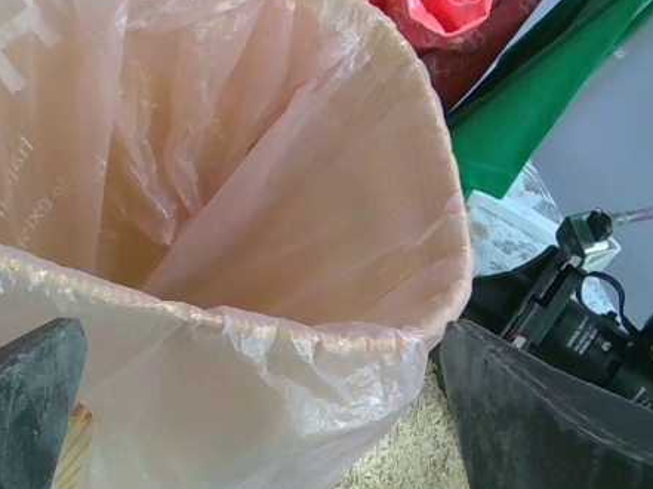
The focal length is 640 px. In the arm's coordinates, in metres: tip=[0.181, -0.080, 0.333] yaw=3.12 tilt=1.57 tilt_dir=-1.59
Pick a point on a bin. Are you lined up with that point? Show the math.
Bin: at (132, 111)
Spot straight below the gripper: (171, 442)
Offset right in the picture: about -0.029 m
Offset up in the picture: about 0.222 m
Picture right, in the arm's axes = (cos(yaw), sin(yaw)) = (cos(3.12), sin(3.12)) = (-1.000, 0.022)
Picture up, in the arm's axes = (-sin(yaw), cos(yaw)) = (-0.022, -1.000)
Move = offset right * picture right + offset up * picture up = -0.029 * (-1.000, 0.022) + 0.222 * (-0.022, -1.000) = (0.024, -0.223) m
Goal = tip + move = (0.181, -0.080) + (0.024, -0.223) = (0.205, -0.303) m
Distance to move = sqrt(0.024^2 + (-0.223)^2) = 0.224 m
Lined up (within 0.02 m)? 0.224 >= 0.02, so no
